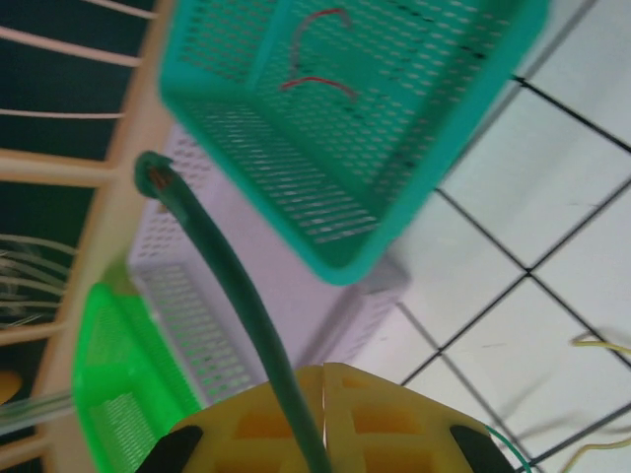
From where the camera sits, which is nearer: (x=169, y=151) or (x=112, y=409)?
(x=169, y=151)

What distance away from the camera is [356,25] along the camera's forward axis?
15.00 inches

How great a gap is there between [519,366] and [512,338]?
0.82 inches

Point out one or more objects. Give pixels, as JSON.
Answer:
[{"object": "green wire", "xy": [237, 286]}]

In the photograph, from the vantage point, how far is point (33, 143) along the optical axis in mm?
452

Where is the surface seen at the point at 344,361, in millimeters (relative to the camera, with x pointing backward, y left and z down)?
(-354, -27, 110)

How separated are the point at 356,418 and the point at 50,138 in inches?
20.79

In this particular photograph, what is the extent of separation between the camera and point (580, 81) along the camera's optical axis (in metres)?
0.264

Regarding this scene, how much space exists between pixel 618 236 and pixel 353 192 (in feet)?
0.701

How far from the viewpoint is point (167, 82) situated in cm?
42.9

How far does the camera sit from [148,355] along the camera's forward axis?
488mm

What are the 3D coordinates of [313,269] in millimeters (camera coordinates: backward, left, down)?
(-287, 2, 21)

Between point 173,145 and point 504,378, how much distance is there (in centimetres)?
42.5

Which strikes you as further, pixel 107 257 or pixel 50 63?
pixel 107 257

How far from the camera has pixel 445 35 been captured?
1.055 ft

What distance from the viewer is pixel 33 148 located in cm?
45.5

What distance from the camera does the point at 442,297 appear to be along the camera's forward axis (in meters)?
0.331

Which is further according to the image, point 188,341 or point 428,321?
point 188,341
